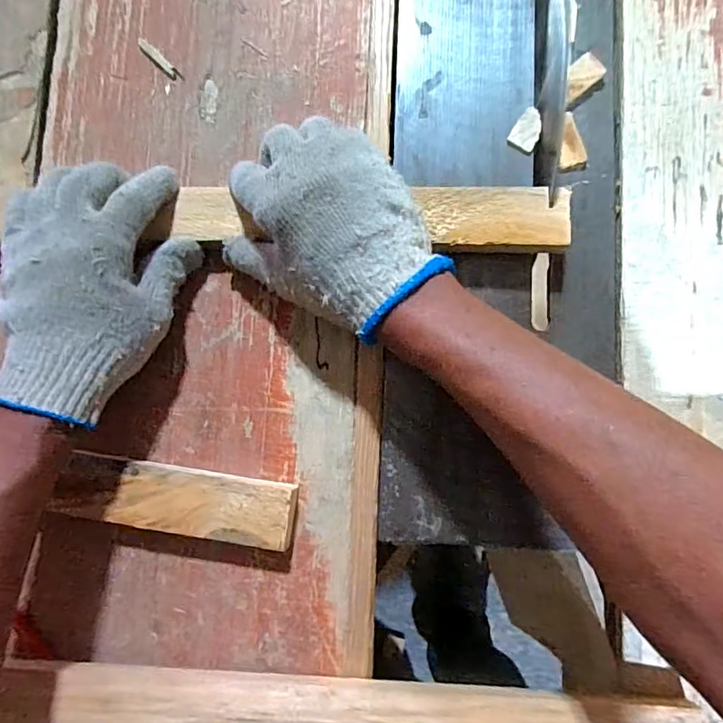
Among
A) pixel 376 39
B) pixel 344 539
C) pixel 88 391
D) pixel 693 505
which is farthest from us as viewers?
pixel 376 39

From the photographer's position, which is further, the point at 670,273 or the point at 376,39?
the point at 376,39

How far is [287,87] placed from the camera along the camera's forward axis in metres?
0.370

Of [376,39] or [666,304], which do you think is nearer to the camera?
[666,304]

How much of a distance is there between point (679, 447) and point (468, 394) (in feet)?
0.295

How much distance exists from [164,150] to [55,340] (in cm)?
16.7

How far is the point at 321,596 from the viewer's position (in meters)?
0.330

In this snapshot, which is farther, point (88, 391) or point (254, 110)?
point (254, 110)

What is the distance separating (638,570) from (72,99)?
47.0 centimetres

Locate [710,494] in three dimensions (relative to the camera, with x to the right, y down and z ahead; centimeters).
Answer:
(13.1, 5.0, 19.7)

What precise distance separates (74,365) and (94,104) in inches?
8.63

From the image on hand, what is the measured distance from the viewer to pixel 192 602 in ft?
1.116

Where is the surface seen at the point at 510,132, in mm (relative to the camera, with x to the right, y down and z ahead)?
(103, -158, 358)

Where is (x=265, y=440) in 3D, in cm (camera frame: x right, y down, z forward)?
(-6.4, 5.2, 34.6)

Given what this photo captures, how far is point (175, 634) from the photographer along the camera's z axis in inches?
13.35

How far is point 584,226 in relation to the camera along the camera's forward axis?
0.350 metres

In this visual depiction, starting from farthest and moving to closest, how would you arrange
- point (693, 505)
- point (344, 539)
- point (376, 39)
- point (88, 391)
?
1. point (376, 39)
2. point (344, 539)
3. point (88, 391)
4. point (693, 505)

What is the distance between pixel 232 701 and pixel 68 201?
0.313m

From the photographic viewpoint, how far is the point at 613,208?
35.0 centimetres

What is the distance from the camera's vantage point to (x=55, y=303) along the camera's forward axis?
0.295 metres

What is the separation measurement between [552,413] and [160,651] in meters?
0.290

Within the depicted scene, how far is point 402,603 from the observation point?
1085 millimetres

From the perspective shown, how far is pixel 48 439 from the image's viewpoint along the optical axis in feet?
0.941
